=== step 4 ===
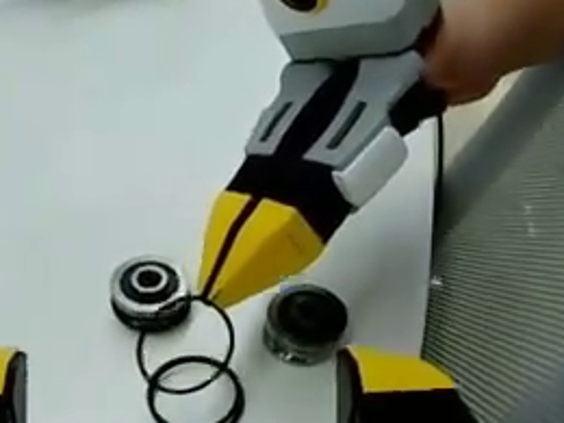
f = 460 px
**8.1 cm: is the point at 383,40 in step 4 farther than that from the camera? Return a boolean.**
True

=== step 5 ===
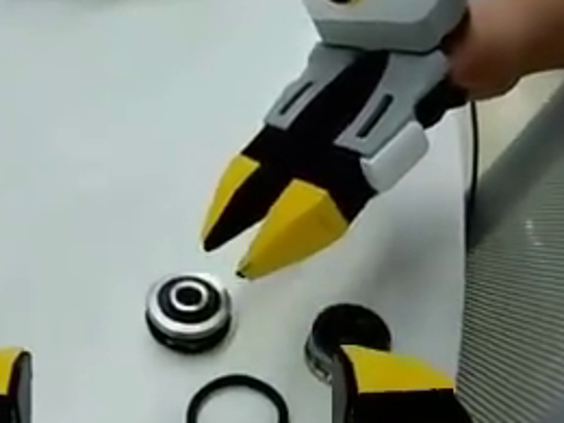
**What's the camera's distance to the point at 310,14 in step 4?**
Around 19.0 cm

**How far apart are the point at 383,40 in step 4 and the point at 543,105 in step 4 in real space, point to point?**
Around 18.9 cm

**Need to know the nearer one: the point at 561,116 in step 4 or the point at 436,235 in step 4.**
The point at 561,116 in step 4

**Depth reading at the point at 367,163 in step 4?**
Around 17.6 cm

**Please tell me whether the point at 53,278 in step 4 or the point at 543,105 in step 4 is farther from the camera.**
The point at 543,105 in step 4

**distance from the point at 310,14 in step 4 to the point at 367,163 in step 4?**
Around 7.2 cm

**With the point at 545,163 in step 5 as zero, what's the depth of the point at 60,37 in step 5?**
Around 21.0 cm

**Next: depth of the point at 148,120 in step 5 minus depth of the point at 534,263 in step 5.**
Around 11.0 cm

